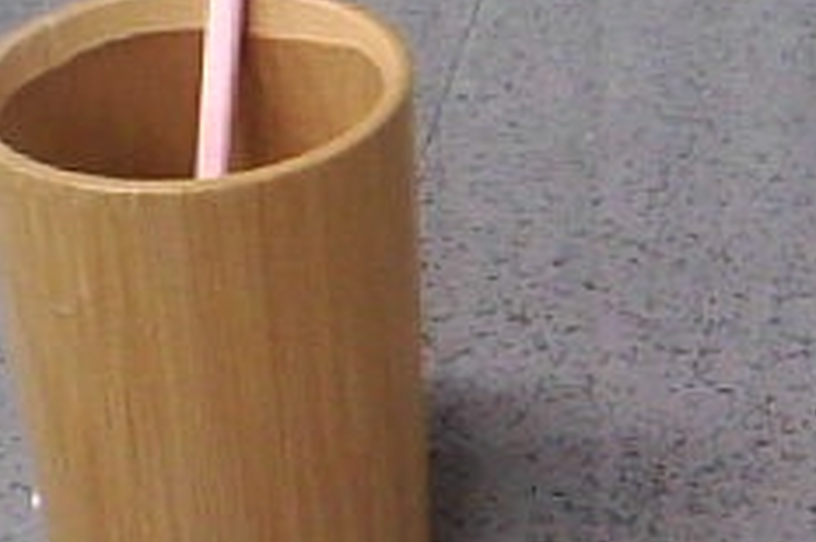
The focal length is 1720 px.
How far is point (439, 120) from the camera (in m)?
0.557
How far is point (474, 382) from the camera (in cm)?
44.1
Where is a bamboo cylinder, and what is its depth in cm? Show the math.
Position in the image: (211, 333)
Endpoints: (20, 396), (418, 316)
Size in the image = √((418 - 20)² + (396 - 316)²) = 406 px
Real size ≈ 7.4 cm
Depth = focal length × real size / size in the image = 1720 × 7.4 / 406 = 31.3 cm
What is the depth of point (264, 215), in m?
0.285
